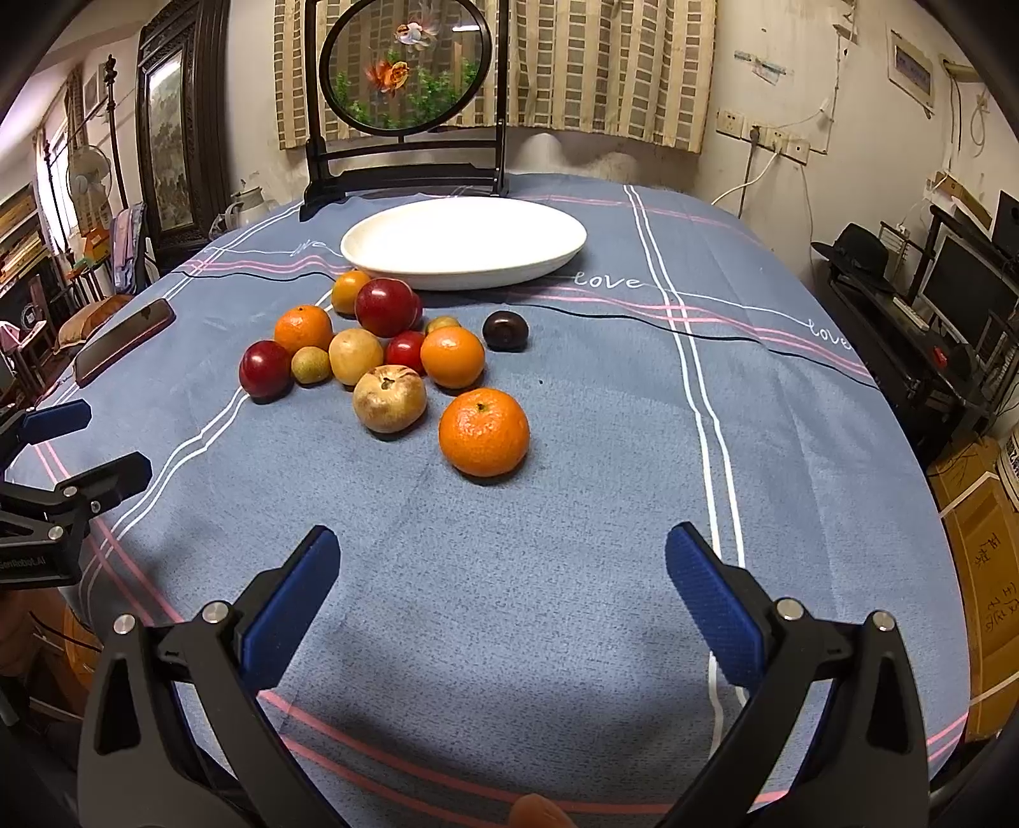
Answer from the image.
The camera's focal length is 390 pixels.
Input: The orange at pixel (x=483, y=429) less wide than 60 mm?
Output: Yep
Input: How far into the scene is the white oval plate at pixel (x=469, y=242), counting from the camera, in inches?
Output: Approx. 16.0 in
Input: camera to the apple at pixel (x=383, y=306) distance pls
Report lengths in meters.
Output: Approx. 0.235 m
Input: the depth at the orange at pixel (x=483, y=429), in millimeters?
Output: Approx. 178 mm
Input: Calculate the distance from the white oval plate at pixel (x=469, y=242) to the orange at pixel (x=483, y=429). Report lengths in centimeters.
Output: Approx. 30.6 cm
